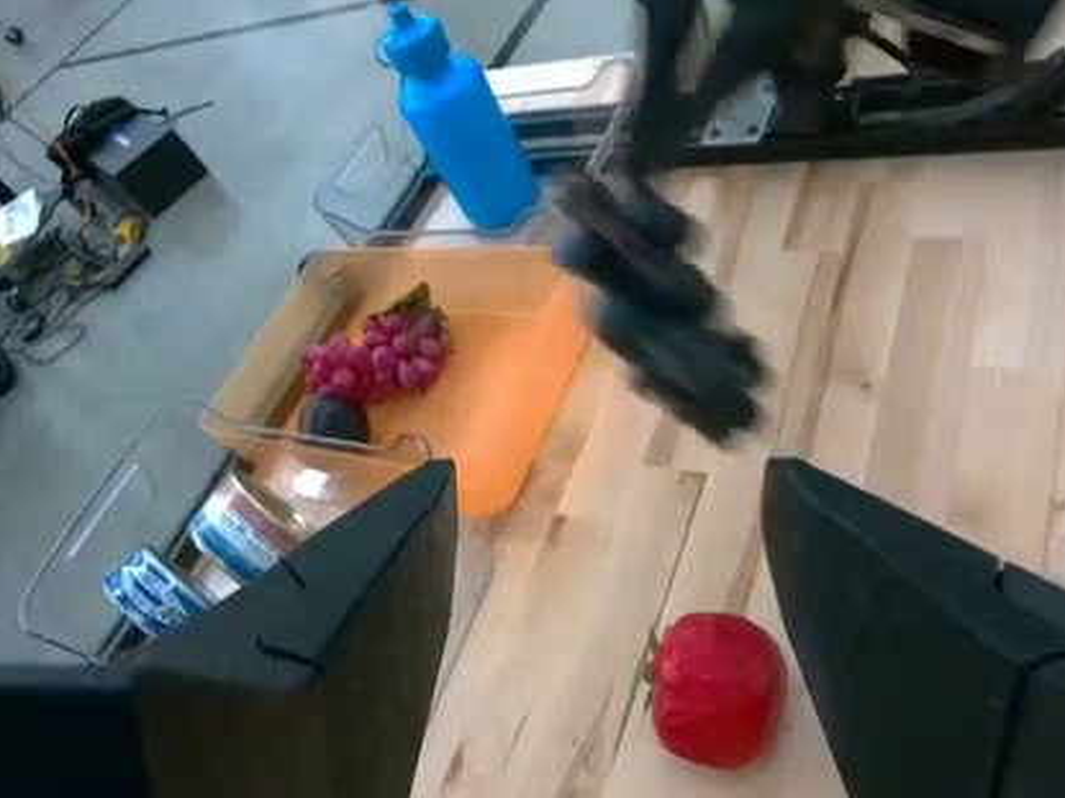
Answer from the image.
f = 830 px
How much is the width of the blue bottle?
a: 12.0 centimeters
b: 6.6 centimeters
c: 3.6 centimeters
b
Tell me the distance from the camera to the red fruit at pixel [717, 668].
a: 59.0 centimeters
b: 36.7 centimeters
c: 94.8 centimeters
b
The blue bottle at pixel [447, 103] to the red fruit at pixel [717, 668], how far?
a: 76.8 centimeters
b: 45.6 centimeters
b
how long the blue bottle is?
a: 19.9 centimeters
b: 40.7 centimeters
a
